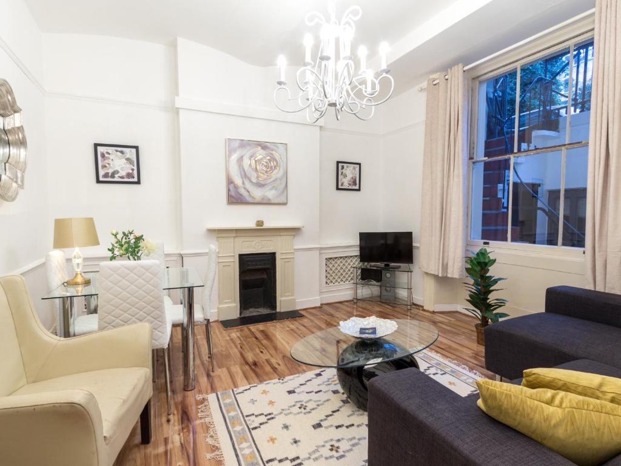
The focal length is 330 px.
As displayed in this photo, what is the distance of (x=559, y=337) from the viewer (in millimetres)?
2031

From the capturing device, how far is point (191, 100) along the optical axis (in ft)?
12.4

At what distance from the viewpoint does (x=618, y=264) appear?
2512 mm

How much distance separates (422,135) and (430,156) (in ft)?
1.48

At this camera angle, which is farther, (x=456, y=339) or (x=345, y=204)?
(x=345, y=204)

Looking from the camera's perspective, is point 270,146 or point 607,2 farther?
point 270,146

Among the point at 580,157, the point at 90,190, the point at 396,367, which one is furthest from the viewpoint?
the point at 90,190

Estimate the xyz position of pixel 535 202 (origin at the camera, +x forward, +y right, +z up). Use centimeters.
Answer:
(344, 231, 31)

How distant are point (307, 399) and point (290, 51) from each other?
3.66 meters

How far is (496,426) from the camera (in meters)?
1.05

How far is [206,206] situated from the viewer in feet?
12.9

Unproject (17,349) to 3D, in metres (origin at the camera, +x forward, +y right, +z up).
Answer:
(1.65, -1.45, -0.57)

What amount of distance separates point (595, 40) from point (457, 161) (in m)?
1.47

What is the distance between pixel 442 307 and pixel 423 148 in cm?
205

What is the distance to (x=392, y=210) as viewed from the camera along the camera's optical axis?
502cm

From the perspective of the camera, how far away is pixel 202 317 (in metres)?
2.90

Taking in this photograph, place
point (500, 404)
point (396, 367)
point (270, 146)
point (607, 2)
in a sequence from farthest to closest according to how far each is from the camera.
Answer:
1. point (270, 146)
2. point (607, 2)
3. point (396, 367)
4. point (500, 404)

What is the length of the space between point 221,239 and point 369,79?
2452mm

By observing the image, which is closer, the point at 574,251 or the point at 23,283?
the point at 23,283

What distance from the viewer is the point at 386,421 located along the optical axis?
1244 millimetres

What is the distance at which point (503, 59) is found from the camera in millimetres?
3584

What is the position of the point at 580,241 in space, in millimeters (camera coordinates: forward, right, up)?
(3070, 2478, -75)

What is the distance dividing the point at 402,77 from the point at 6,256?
437 cm
